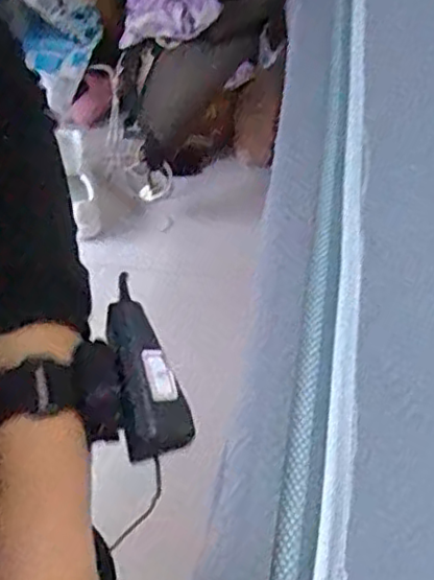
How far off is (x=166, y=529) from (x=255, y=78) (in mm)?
1169

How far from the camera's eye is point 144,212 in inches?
72.08

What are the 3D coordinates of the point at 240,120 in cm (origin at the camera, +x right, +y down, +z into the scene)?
(6.2, -44.3, 175.9)

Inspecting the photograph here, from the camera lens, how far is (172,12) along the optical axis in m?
1.652

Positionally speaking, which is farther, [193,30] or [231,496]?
[193,30]

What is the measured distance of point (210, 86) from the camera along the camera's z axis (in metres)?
1.754

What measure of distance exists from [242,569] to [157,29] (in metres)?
1.339

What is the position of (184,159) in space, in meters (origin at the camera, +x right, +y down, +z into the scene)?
(-0.089, -0.353, 1.823)

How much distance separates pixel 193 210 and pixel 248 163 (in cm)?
19.4

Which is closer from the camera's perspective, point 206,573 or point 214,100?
point 206,573

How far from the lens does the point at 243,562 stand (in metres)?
0.797

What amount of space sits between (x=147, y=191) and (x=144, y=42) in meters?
0.387

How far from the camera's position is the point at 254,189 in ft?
5.862

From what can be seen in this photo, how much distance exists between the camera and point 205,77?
68.73 inches

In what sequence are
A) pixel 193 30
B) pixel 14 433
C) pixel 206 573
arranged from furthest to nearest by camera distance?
pixel 193 30 > pixel 206 573 > pixel 14 433

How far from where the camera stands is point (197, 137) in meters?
1.814

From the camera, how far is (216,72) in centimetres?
173.5

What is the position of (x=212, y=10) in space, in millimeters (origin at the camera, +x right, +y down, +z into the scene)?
(-11, -681, 1616)

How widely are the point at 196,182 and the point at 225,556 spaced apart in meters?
1.172

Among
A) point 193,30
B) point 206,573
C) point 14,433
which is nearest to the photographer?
point 14,433

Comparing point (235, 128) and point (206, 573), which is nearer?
point (206, 573)

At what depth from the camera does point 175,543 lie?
2.855 feet

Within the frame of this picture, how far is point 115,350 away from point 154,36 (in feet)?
5.051
